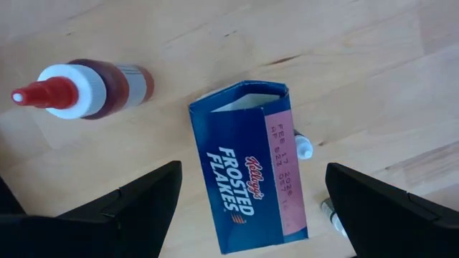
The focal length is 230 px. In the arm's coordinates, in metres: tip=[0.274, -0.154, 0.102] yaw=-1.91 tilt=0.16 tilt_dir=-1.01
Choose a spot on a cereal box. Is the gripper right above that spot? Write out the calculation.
Cereal box: pixel (247, 184)
Spot straight below the gripper: (253, 171)
Gap right in the image ≈ -0.005 m
Gap up in the image ≈ -0.001 m
Image right, in the arm's axes = (cos(yaw), sin(yaw)) = (cos(-1.91), sin(-1.91)) = (-0.333, -0.943)
Image up, in the arm's axes = (-sin(yaw), cos(yaw)) = (0.943, -0.333)
Move = gap right × image right + gap up × image up = -0.005 × (-0.333, -0.943) + (-0.001) × (0.943, -0.333) = (0.001, 0.005) m
New position = tip + move = (0.274, -0.154) + (0.001, 0.005) = (0.275, -0.149) m
Distance to move = √(0.001² + 0.005²) = 0.005 m
Lined up (within 0.02 m)? 0.005 < 0.02, so yes
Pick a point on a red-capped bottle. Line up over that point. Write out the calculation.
Red-capped bottle: pixel (82, 89)
Spot straight below the gripper: (253, 171)
Gap right in the image ≈ -0.082 m
Gap up in the image ≈ 0.038 m
Image right, in the arm's axes = (cos(yaw), sin(yaw)) = (cos(-1.91), sin(-1.91)) = (-0.333, -0.943)
Image up, in the arm's axes = (-sin(yaw), cos(yaw)) = (0.943, -0.333)
Move = gap right × image right + gap up × image up = -0.082 × (-0.333, -0.943) + 0.038 × (0.943, -0.333) = (0.063, 0.065) m
New position = tip + move = (0.274, -0.154) + (0.063, 0.065) = (0.337, -0.089) m
Distance to move = √(0.063² + 0.065²) = 0.091 m
Lined up to begin with (within 0.02 m)? 0.091 ≥ 0.02, so no
